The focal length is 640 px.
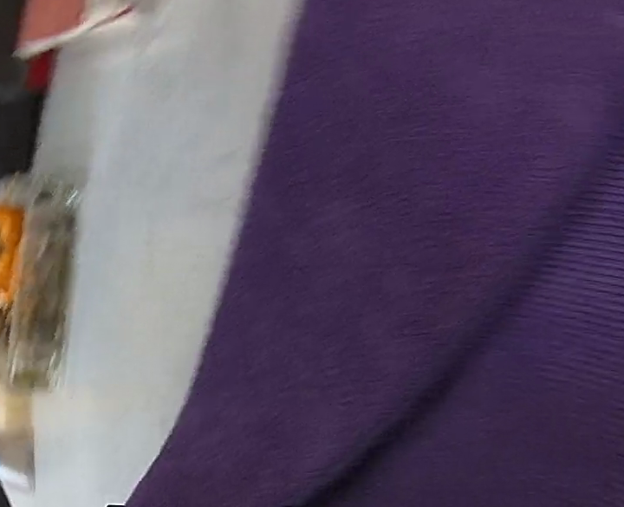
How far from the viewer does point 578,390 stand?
5.08 inches

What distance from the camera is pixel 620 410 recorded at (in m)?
0.12

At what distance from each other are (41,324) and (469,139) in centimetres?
30.7

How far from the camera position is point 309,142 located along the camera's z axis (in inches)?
8.23

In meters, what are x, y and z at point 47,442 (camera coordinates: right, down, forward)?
(-0.183, 0.129, 0.410)

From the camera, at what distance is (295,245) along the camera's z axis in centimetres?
20.9

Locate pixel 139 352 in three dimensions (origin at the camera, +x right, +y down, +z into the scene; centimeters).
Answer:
(-8.3, 4.7, 30.3)

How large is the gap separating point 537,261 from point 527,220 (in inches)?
0.40

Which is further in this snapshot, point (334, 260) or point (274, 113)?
point (274, 113)

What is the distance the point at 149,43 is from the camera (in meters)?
0.33

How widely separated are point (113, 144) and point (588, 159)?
0.29 m

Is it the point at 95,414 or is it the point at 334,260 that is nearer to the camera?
the point at 334,260

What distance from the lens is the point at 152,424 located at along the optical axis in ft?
0.93

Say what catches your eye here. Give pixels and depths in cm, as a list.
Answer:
- towel (579,236): 13.4 cm

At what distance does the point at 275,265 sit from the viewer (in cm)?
21.5

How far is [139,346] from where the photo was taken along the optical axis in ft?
1.00

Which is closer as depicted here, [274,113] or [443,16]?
[443,16]
